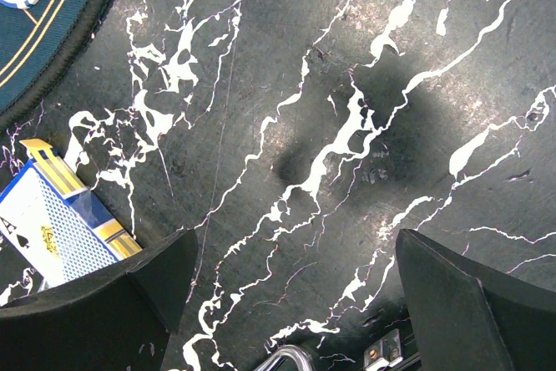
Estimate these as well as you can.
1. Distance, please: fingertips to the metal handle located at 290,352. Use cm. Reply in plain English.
Right now, the metal handle located at 290,352 is 12cm from the gripper tips.
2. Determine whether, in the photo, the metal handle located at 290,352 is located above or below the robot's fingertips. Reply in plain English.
In the photo, the metal handle located at 290,352 is below the robot's fingertips.
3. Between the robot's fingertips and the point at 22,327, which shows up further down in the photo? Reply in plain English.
In the photo, the point at 22,327 appears further down.
